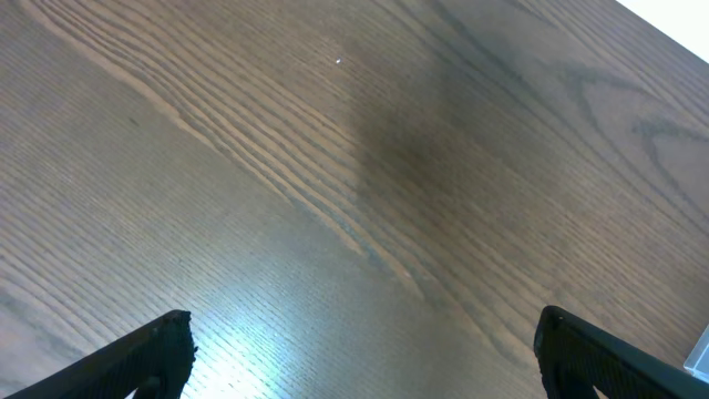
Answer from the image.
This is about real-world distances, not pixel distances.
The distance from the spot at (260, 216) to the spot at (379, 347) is 146 mm.
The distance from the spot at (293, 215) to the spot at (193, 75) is 152 mm.
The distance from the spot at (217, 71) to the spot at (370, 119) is 141 mm.
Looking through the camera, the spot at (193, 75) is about 313 mm away.
